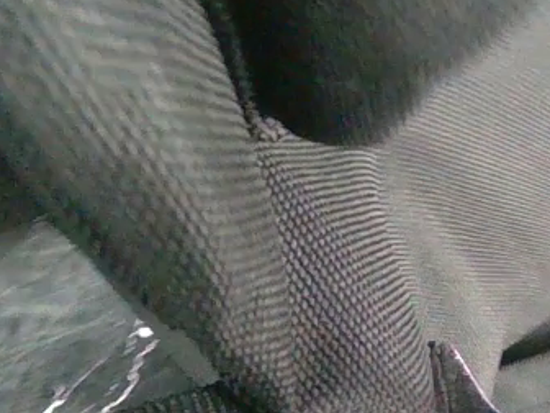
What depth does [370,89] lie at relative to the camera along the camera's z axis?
113 millimetres

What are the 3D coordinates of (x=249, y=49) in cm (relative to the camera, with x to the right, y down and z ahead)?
(-0.3, -2.3, 11.2)

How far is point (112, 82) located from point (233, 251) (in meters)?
0.025

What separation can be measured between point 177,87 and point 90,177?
15 mm

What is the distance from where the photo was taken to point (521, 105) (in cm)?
18.6

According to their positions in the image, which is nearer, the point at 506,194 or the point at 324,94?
the point at 324,94

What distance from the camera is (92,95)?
0.086 m

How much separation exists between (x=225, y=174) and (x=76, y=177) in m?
0.018

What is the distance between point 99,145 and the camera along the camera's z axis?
0.087 metres

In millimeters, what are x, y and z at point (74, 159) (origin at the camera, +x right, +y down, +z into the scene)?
(-22, -5, 88)

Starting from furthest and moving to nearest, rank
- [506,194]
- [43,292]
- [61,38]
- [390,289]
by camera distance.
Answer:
[506,194] → [43,292] → [390,289] → [61,38]

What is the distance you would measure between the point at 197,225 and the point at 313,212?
0.078 feet

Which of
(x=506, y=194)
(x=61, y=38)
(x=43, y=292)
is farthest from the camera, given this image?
(x=506, y=194)

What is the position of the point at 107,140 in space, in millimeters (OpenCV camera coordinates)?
(-18, -7, 87)

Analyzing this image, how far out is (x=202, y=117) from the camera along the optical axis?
0.306 ft

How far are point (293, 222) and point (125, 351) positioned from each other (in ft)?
0.260

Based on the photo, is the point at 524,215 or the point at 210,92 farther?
the point at 524,215

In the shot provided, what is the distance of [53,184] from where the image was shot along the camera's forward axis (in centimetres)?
8.9

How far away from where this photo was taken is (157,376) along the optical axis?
0.180 metres

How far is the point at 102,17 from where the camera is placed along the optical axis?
0.279 feet

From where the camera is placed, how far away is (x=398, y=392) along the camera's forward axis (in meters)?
0.102

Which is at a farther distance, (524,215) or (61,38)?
(524,215)
